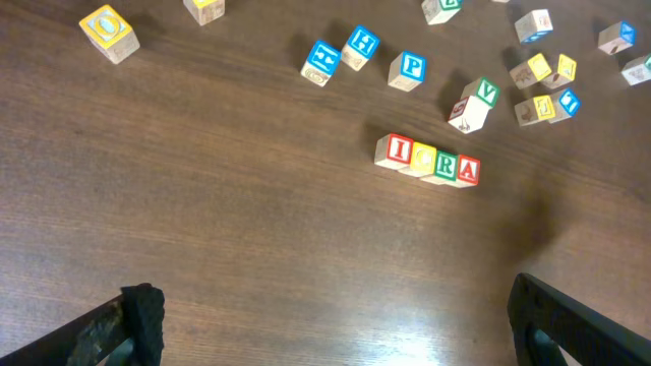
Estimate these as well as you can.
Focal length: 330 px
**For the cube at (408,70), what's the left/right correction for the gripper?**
0.094 m to the right.

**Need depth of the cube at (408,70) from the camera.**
0.374 m.

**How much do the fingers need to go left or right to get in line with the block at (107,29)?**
0.191 m to the left.

